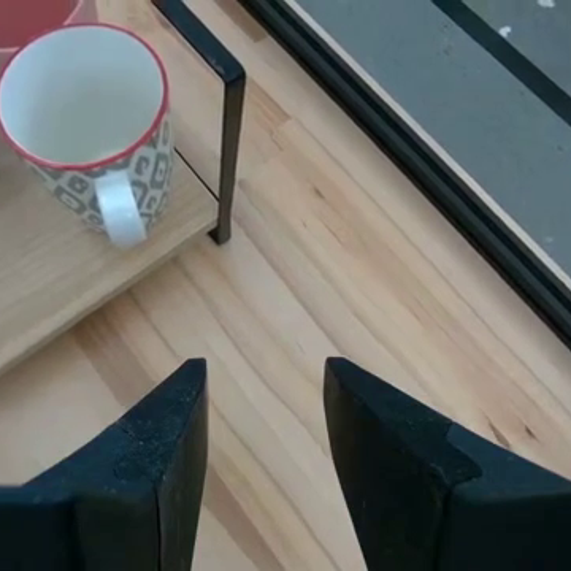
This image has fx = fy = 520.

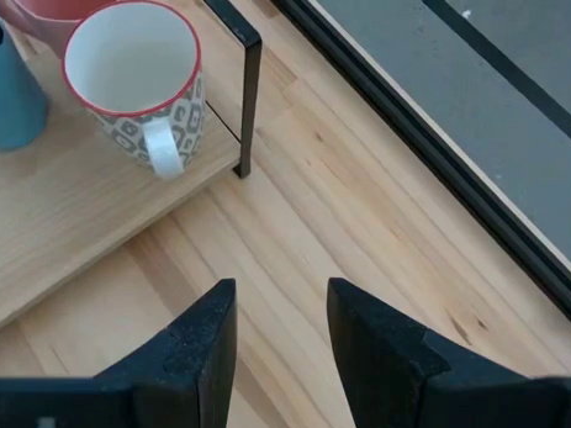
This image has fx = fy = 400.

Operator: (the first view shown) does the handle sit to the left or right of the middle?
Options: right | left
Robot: left
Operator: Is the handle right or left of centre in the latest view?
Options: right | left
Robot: left
